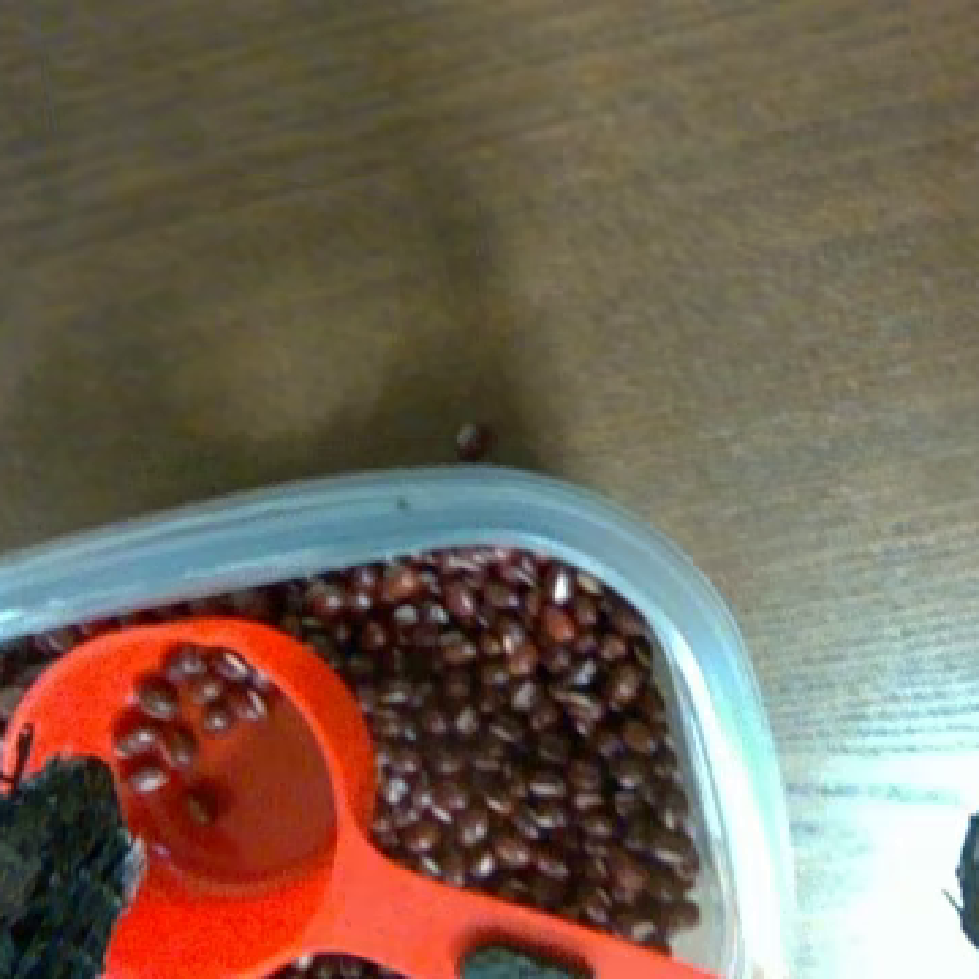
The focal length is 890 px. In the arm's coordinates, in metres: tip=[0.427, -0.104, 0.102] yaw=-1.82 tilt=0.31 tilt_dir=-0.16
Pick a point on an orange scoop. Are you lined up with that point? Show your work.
Orange scoop: pixel (270, 887)
Where the gripper would land: (566, 641)
Gap right in the picture ≈ -0.050 m
Gap up in the picture ≈ -0.040 m
Picture right, in the arm's axes = (cos(yaw), sin(yaw)) = (cos(-1.82), sin(-1.82)) = (-0.247, -0.969)
Picture up, in the arm's axes = (-sin(yaw), cos(yaw)) = (0.969, -0.247)
Move = gap right × picture right + gap up × picture up = -0.050 × (-0.247, -0.969) + (-0.040) × (0.969, -0.247) = (-0.026, 0.058) m
Goal = tip + move = (0.427, -0.104) + (-0.026, 0.058) = (0.401, -0.046) m
Distance to move = √((-0.026)² + 0.058²) = 0.064 m
Lined up (within 0.02 m)? 0.064 ≥ 0.02, so no
